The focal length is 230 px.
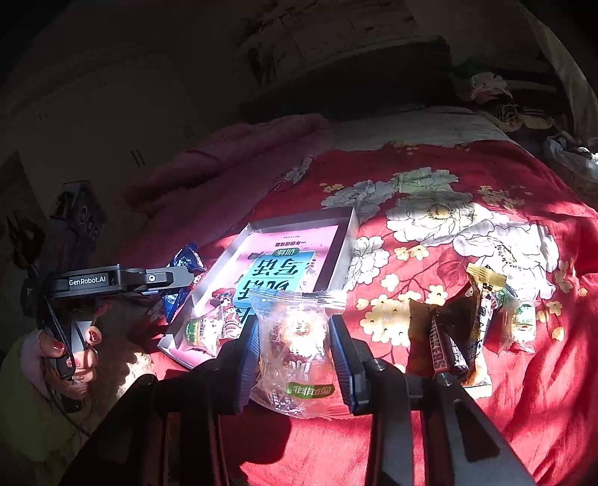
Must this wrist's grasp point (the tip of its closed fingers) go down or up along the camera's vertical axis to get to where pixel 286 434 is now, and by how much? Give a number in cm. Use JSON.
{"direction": "down", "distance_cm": 11.5}

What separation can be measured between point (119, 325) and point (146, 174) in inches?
24.73

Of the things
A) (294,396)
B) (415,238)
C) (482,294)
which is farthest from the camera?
(415,238)

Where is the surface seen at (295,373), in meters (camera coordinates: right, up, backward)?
(-0.001, -0.053, -0.100)

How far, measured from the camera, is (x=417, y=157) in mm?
472

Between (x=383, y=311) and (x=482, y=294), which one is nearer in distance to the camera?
(x=482, y=294)

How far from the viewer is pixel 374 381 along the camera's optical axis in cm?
6.9

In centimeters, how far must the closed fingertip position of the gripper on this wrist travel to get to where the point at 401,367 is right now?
11.4

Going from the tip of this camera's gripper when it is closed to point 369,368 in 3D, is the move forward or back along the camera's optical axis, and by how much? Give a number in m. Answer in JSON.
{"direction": "back", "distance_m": 0.053}

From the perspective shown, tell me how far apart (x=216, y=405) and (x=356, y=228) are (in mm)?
319

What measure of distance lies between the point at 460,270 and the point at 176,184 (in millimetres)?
933

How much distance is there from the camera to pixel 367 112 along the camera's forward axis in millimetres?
1600

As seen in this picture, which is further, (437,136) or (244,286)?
(437,136)

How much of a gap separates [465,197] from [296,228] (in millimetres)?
302

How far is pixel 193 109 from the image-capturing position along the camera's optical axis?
223.7 cm

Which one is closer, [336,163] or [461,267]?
[461,267]

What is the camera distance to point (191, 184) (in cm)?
80.0

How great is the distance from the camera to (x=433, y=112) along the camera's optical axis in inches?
39.96

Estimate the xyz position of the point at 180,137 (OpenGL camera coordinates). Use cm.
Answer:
(-138.0, 148.2, -218.5)

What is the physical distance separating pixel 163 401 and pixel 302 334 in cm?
6.8

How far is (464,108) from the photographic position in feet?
3.00

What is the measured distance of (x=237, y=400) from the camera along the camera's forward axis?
0.06m

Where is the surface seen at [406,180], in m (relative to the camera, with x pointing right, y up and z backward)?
(0.225, 0.166, -0.408)

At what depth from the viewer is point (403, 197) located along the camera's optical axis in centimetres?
35.5

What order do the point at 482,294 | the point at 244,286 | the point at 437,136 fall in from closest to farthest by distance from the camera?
the point at 482,294 → the point at 244,286 → the point at 437,136

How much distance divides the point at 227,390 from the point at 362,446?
138 mm

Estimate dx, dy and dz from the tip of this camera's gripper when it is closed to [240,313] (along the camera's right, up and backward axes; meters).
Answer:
(-0.080, -0.037, -0.180)
